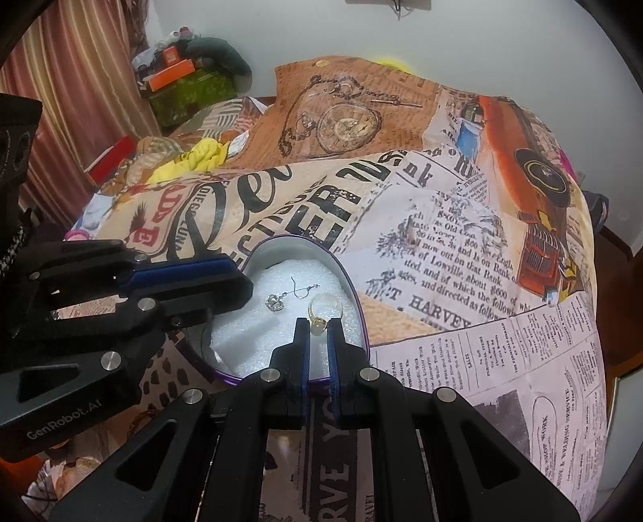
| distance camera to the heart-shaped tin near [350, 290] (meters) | 0.139 |
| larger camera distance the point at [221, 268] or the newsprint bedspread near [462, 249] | newsprint bedspread near [462, 249] |
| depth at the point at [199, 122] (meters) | 0.874 |
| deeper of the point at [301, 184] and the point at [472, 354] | point at [301, 184] |
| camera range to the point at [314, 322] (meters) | 0.134 |
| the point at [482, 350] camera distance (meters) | 0.131 |
